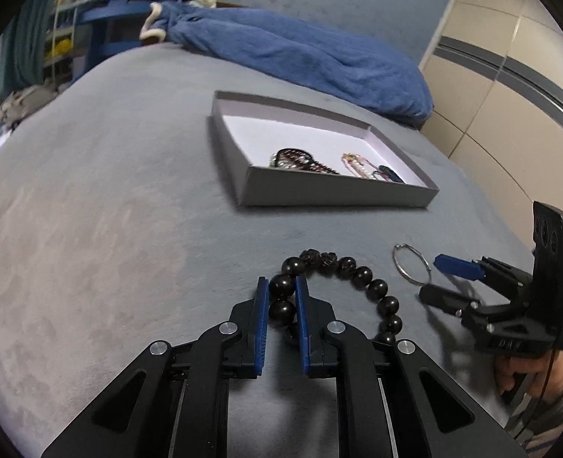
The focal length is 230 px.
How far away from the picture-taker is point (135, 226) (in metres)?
0.127

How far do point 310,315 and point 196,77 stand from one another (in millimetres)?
548

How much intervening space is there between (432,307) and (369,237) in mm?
89

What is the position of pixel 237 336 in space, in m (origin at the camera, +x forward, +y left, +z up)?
(0.072, 0.015, -0.037)

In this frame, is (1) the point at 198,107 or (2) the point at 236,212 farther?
(1) the point at 198,107

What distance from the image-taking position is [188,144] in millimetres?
210

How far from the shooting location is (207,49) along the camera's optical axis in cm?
67.5

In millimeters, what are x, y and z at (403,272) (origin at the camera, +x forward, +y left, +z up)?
(178, -107, -38)

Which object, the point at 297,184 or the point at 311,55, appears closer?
the point at 297,184

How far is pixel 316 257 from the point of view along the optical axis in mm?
147

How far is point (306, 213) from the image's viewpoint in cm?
19.2

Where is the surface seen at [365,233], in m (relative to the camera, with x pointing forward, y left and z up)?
(0.201, -0.077, -0.004)

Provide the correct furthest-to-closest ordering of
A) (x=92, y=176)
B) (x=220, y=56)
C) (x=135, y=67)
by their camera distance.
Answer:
1. (x=220, y=56)
2. (x=135, y=67)
3. (x=92, y=176)

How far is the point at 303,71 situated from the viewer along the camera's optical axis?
78.8 cm

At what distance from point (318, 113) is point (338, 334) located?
0.346m

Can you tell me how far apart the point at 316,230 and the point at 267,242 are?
46 millimetres

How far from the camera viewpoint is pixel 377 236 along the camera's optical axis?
8.04 inches

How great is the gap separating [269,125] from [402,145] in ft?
1.567

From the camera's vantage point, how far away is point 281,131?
0.298 m

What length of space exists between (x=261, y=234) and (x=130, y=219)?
3.65 inches

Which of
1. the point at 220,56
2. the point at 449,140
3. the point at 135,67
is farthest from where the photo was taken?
the point at 449,140

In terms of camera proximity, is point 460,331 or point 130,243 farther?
point 460,331

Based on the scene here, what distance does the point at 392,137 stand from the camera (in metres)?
0.591
